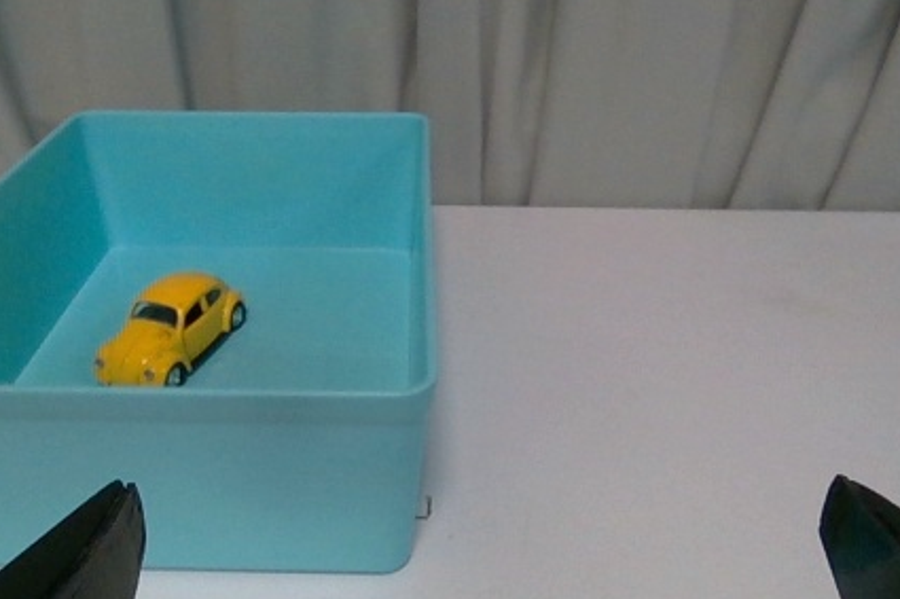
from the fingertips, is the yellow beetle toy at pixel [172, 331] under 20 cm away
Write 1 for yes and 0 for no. 0
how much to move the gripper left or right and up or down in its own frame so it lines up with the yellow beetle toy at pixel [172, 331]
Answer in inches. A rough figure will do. left by 5 in and down by 7 in
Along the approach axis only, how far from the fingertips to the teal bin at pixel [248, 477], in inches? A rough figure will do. 7 in
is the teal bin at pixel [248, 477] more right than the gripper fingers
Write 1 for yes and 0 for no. 0
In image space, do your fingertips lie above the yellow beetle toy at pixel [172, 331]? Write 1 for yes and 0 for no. 0
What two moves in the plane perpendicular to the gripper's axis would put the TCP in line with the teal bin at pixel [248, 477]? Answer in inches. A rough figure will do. left by 3 in and down by 6 in
